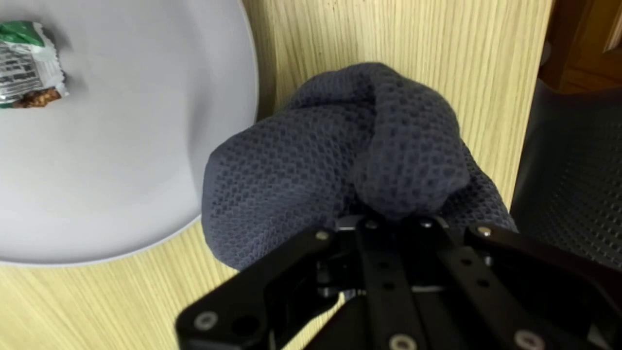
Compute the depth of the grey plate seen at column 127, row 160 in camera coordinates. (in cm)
approx. 24.3 centimetres
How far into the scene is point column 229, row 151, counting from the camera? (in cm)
approx. 15.5 centimetres
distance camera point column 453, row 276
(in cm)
approx. 9.1 centimetres
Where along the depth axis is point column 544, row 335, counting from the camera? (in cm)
approx. 7.2 centimetres
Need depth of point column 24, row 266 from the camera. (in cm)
approx. 25.1 centimetres
